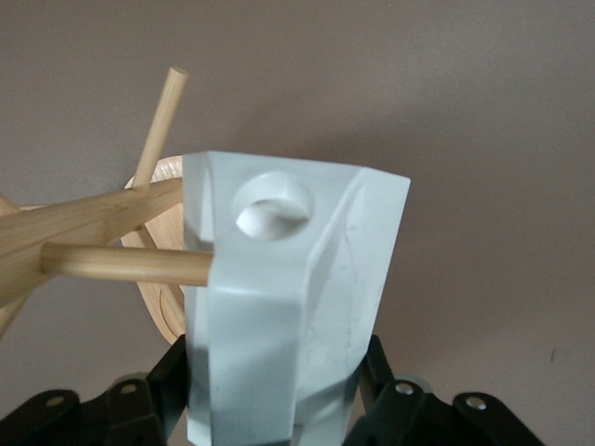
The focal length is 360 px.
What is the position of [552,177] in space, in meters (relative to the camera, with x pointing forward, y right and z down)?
(0.413, 0.292, -0.058)

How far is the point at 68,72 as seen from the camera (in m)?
0.33

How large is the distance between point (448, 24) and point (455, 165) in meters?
0.14

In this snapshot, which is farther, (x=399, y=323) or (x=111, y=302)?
(x=399, y=323)

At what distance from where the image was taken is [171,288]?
0.25m

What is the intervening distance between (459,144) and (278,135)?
198 millimetres

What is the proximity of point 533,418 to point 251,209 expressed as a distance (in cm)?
54.8

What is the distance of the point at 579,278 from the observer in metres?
0.44

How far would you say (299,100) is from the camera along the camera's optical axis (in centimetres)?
35.9

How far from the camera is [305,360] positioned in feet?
0.40

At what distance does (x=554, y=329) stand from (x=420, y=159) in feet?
0.94

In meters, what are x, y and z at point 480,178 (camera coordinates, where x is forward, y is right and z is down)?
(0.401, 0.201, -0.054)

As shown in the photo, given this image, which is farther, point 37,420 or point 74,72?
point 74,72

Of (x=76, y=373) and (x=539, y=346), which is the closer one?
(x=76, y=373)

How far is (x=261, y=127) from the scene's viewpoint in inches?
14.12

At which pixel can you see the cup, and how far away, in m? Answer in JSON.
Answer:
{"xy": [289, 307], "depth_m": 0.092}

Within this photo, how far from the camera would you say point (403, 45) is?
1.192 ft

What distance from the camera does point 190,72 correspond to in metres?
0.34
